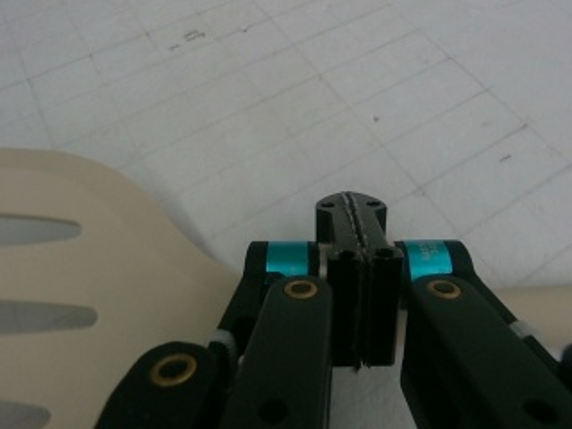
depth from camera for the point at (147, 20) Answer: 166 mm
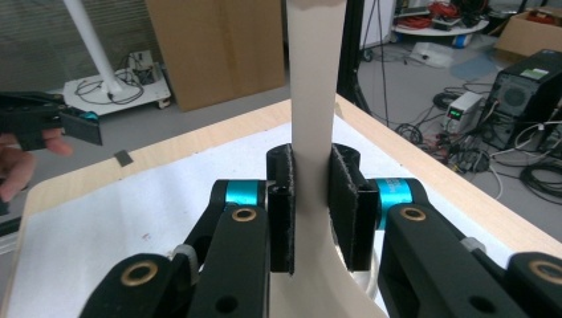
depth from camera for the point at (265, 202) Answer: 81 mm
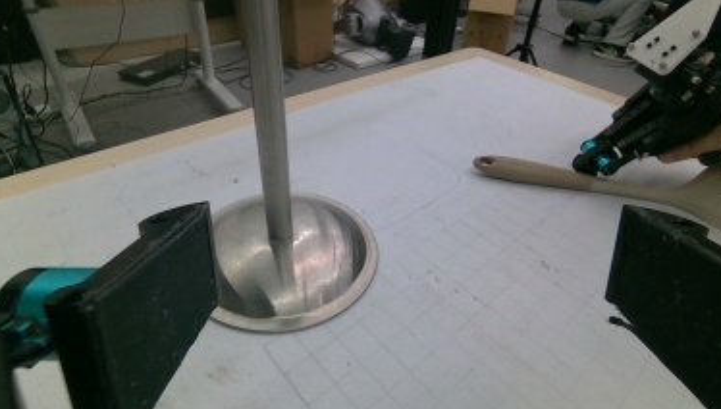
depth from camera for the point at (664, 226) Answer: 75 mm
